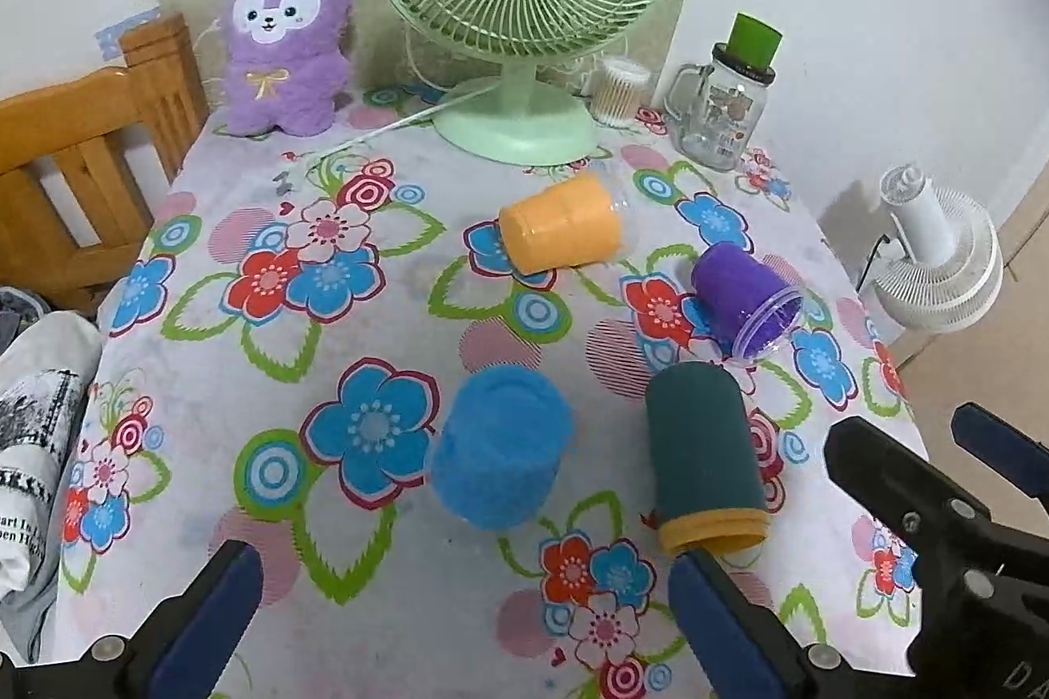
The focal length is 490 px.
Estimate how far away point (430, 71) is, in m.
0.487
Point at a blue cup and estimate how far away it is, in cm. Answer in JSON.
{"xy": [499, 451], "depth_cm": 20.8}
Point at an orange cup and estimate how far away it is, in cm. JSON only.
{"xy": [566, 226], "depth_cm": 31.8}
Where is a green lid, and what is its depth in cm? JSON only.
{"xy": [753, 42], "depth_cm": 32.8}
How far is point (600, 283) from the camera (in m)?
0.362
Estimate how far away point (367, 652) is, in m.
0.234
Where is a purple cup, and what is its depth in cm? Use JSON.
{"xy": [753, 306], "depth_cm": 29.2}
